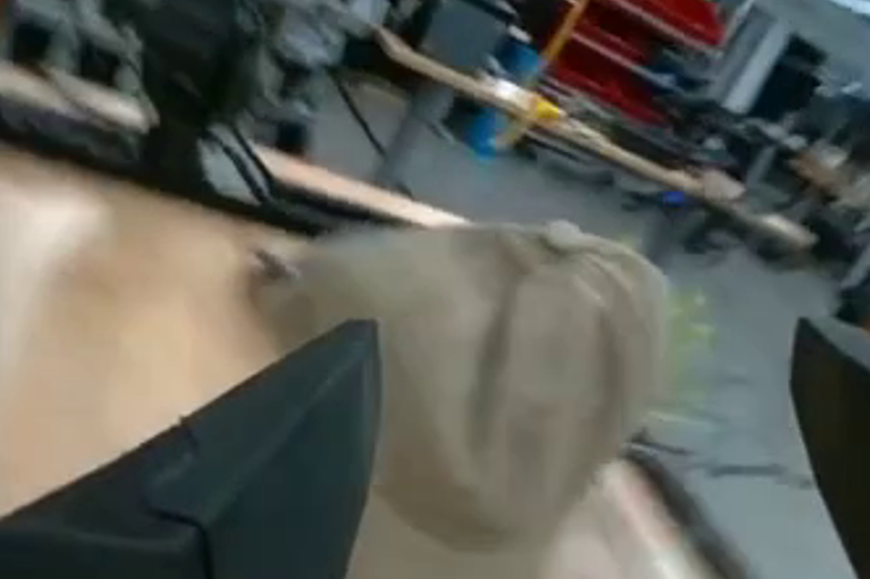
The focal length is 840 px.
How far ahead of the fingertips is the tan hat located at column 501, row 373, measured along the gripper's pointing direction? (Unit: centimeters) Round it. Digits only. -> 19
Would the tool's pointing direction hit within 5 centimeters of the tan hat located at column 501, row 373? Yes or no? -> no
